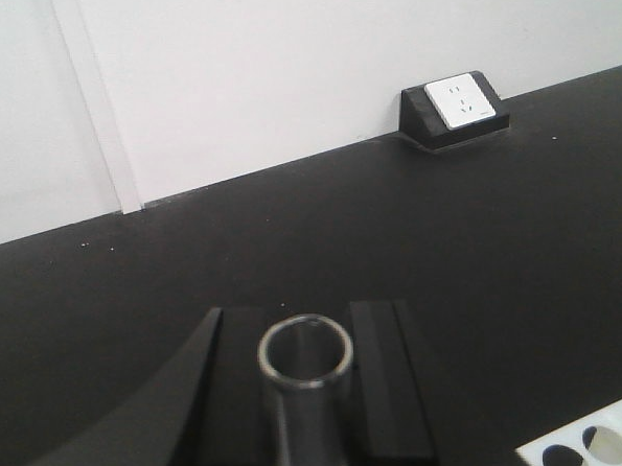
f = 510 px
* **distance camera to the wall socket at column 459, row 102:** 31.0 in
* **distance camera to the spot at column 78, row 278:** 23.1 in
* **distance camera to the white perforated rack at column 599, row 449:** 11.4 in
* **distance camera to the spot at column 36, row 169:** 24.6 in
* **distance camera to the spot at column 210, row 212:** 26.7 in
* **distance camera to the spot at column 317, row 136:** 30.6 in
